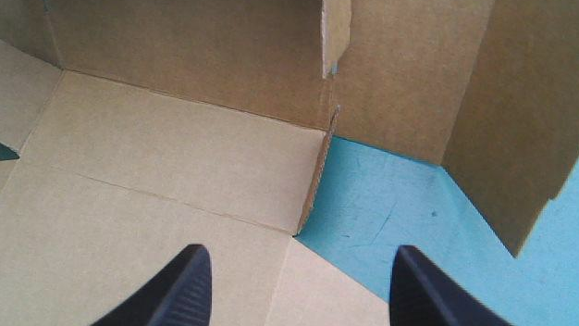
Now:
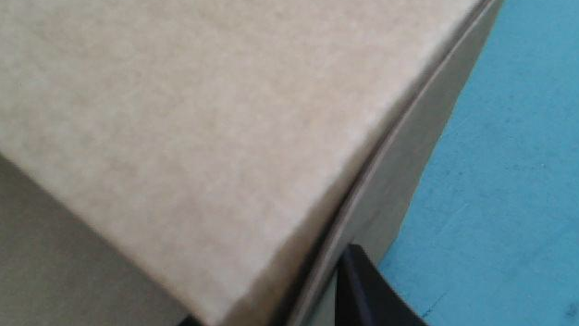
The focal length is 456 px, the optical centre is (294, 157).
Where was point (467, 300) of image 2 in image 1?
[401, 208]
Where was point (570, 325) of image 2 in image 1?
[461, 203]
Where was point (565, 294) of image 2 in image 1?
[455, 187]
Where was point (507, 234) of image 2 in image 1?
[414, 163]
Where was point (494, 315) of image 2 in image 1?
[418, 212]
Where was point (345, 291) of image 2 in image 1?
on the gripper
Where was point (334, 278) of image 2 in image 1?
on the gripper
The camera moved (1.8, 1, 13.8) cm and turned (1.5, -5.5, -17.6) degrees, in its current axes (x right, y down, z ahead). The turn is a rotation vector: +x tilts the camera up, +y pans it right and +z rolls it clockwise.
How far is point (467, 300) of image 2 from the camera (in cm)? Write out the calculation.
Same point in image 1: (401, 208)
Lens distortion: small
Without the rotation = (401, 208) rotated by (-1.5, 5.5, 17.6) degrees = (425, 259)
Disparity in x = 425 - 467 = -42 px
Pixels from centre = 425 - 294 = 131 px
Depth = (focal length × move right - pixels from centre × move ahead) / disparity = (456 × 1.8 - 131 × 13.8) / (-42) = (820.8 - 1807.8) / (-42) = -987 / (-42) = 23.5 cm
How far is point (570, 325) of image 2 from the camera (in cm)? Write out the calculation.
Same point in image 1: (461, 203)
Lens distortion: small
Without the rotation = (461, 203) rotated by (-1.5, 5.5, 17.6) degrees = (488, 274)
Disparity in x = 488 - 570 = -82 px
Pixels from centre = 488 - 294 = 194 px
Depth = (focal length × move right - pixels from centre × move ahead) / disparity = (456 × 1.8 - 194 × 13.8) / (-82) = (820.8 - 2677.2) / (-82) = -1856.4 / (-82) = 22.6 cm
